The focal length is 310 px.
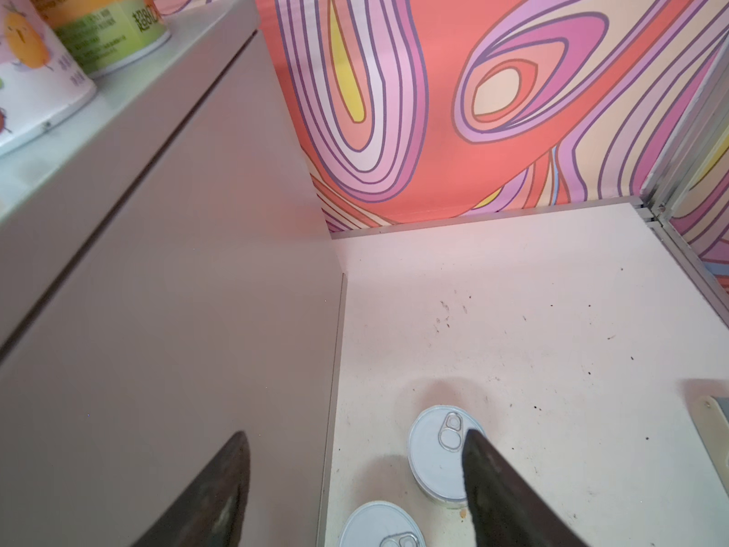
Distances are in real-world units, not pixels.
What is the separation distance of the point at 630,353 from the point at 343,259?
40.0 centimetres

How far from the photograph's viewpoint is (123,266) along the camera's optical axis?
0.114 meters

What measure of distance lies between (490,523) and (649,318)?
0.438 m

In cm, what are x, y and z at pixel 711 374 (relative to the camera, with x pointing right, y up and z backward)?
(36.5, -9.9, -34.2)

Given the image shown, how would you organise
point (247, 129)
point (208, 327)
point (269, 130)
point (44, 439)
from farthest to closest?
point (269, 130), point (247, 129), point (208, 327), point (44, 439)

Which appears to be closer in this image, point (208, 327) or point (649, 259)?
point (208, 327)

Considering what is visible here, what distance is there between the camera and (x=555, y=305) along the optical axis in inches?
16.48

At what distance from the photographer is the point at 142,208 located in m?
0.124

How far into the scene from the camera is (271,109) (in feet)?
0.854

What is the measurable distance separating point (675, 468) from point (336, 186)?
52.6 cm

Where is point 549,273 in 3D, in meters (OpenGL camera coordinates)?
(0.262, 0.000, -0.450)

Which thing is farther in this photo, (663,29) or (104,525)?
(663,29)

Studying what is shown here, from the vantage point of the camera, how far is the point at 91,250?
0.103m

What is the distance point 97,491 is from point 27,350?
0.051m

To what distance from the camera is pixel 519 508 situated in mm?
66

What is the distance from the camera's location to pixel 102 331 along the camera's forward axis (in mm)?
104

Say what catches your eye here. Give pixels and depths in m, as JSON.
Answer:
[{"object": "white-lidded tin", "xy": [439, 455], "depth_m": 0.284}, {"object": "green tin", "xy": [111, 28], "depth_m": 0.156}]

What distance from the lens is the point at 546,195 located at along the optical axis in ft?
1.772
